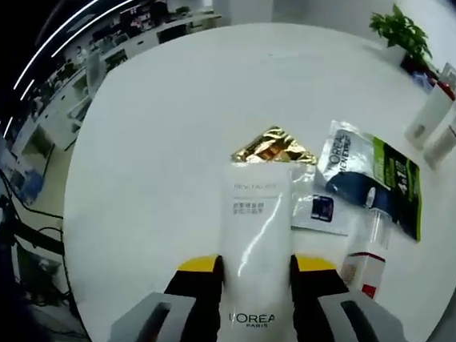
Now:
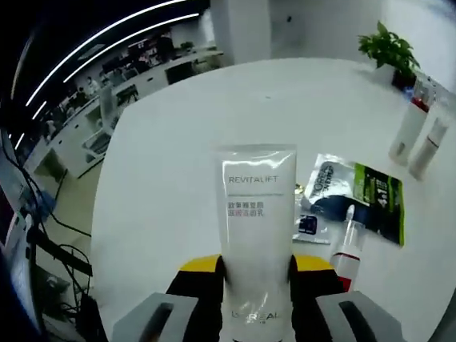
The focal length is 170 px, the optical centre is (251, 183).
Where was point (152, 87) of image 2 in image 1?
[141, 49]
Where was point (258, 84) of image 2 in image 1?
[258, 42]
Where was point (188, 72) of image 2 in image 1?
[181, 33]
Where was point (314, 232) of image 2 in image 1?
[329, 219]
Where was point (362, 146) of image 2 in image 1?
[377, 120]
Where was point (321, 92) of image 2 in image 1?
[329, 57]
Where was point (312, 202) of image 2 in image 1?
[327, 178]
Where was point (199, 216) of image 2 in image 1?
[179, 190]
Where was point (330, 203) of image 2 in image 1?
[349, 181]
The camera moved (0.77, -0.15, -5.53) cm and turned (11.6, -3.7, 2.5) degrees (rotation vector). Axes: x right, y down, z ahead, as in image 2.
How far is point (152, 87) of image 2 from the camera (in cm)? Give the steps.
Same point in image 1: (141, 49)
Lens distortion: too large to triangulate
Depth ≈ 149.0 cm
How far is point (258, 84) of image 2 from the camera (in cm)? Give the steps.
Same point in image 1: (258, 42)
Lens distortion: too large to triangulate
Depth ≈ 49.3 cm
